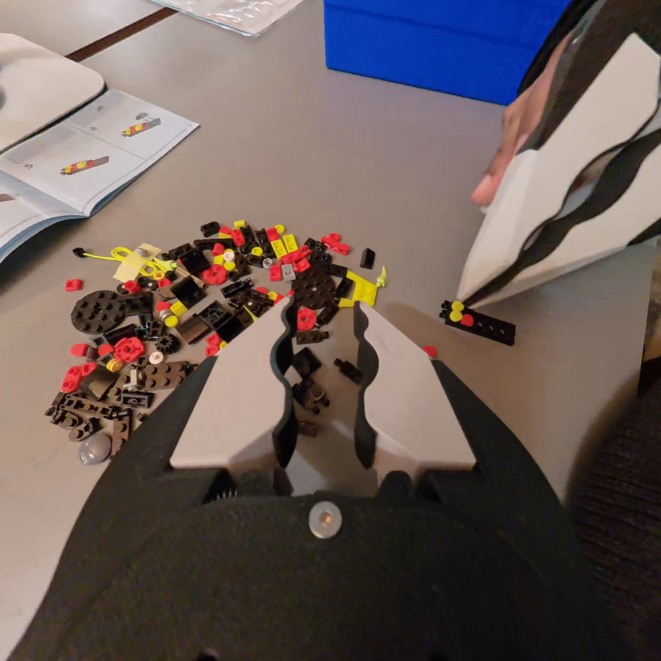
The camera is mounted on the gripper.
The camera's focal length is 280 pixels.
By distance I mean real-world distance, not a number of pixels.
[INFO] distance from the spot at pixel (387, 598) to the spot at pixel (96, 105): 16.2 inches
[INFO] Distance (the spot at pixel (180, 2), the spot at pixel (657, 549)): 25.3 inches
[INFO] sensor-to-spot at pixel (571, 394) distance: 7.2 inches
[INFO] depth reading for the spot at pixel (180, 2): 13.7 inches
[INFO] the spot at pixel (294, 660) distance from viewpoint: 1.4 inches
